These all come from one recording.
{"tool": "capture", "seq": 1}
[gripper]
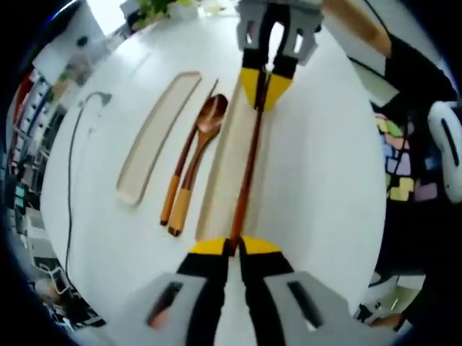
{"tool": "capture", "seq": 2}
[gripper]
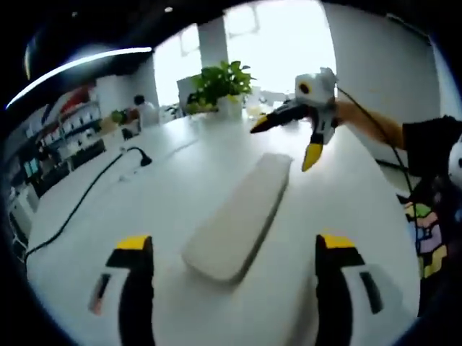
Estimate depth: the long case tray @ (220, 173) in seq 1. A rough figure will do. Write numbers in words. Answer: One hundred sixty-seven millimetres.
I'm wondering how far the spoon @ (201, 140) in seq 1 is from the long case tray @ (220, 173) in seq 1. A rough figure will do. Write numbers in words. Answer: Forty-six millimetres.
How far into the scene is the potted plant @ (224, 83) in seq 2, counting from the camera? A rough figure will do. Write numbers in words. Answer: Seven hundred seventy-five millimetres.
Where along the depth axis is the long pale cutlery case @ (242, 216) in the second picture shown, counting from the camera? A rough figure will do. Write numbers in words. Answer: One hundred fifty-six millimetres.
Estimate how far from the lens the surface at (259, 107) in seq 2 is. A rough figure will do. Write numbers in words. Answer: Seven hundred ninety-seven millimetres.
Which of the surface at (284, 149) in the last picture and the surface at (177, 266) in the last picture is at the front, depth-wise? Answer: The surface at (177, 266) in the last picture.
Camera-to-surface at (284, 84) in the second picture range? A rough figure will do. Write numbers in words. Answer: One thousand nine hundred sixty-nine millimetres.
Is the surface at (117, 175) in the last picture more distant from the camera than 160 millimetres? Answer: Yes.
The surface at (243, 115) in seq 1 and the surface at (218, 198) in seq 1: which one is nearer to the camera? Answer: The surface at (218, 198) in seq 1.
